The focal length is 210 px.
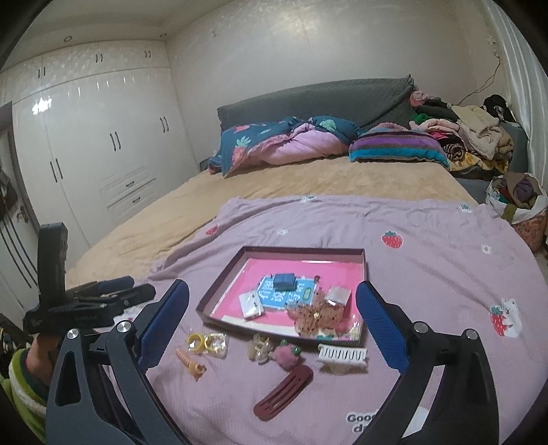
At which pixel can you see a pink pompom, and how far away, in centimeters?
[288,356], 26.5 centimeters

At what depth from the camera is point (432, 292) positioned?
0.989ft

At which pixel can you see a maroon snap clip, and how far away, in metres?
[284,392], 0.232 metres

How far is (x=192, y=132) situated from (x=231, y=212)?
2.49m

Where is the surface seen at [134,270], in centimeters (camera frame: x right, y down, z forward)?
(-49.4, 16.2, 62.1)

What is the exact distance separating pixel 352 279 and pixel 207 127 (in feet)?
9.15

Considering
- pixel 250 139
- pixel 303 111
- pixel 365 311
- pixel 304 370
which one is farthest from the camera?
pixel 303 111

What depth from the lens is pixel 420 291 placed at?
0.32 m

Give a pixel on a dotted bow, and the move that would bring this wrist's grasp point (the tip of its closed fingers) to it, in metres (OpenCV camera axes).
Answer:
[315,317], offset (0.071, 0.118, 0.195)

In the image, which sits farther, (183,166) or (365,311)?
(183,166)

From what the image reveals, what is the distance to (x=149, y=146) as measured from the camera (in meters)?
2.17

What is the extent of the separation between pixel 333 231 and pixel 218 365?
1.448ft

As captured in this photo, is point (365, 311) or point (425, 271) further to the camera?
point (425, 271)

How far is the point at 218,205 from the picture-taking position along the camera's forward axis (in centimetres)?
100.2

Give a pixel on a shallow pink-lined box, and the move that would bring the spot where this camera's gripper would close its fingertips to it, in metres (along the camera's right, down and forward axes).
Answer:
(301, 250), offset (0.068, 0.023, 0.360)

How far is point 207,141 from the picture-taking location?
2.67 m

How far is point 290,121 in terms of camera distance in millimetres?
1416

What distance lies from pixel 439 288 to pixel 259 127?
1521 mm

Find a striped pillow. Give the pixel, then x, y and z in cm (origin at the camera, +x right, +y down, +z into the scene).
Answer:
(397, 147), at (71.2, -43.9, 98.2)

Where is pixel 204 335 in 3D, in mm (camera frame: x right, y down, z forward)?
(-130, 214, 350)

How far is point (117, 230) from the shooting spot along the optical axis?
105.7 centimetres

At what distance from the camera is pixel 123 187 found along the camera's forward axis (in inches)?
74.92

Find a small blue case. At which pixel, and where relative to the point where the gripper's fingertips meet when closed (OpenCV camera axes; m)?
[285,281], offset (0.025, 0.078, 0.283)
